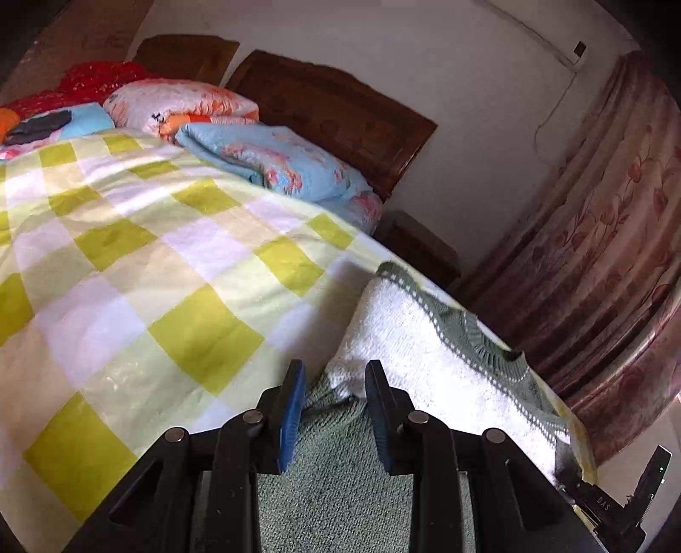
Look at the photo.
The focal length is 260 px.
In this image, the depth of the wooden headboard at [340, 111] is roughly 52 inches.
In this photo, of point [447, 143] and the sweater at [425, 362], the one closer to the camera is the sweater at [425, 362].
Along the camera's viewing axis, point [444, 284] is 53 inches out.
Going straight from the sweater at [425, 362] to the wooden headboard at [340, 111] covers 65 inches.
From the lens, point [319, 299] is about 9 inches away.
The picture puts the folded blue quilt at [272, 166] at a depth of 25 inches.
Point [138, 242] appears at a camera distance of 6 inches.
